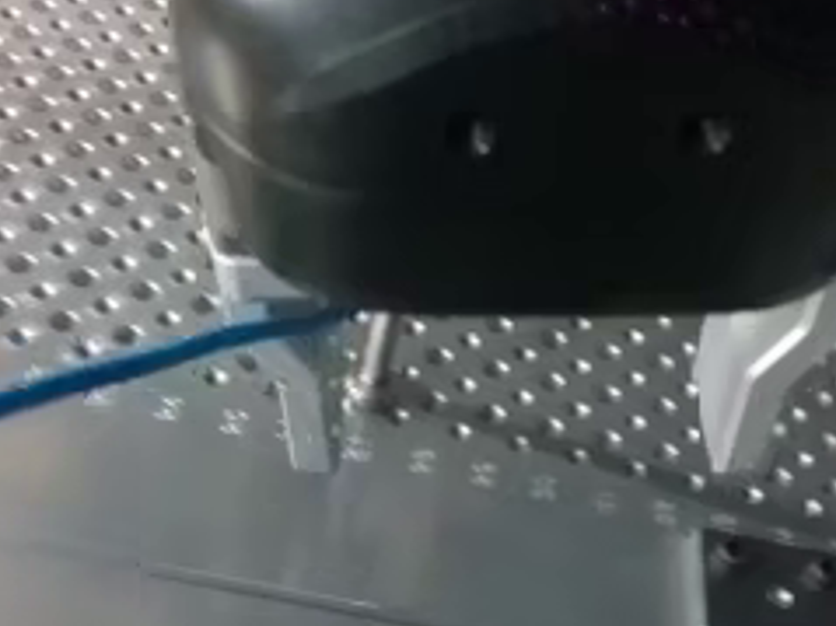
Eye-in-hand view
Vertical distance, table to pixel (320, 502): 0.0 cm.
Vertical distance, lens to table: 26.6 cm.
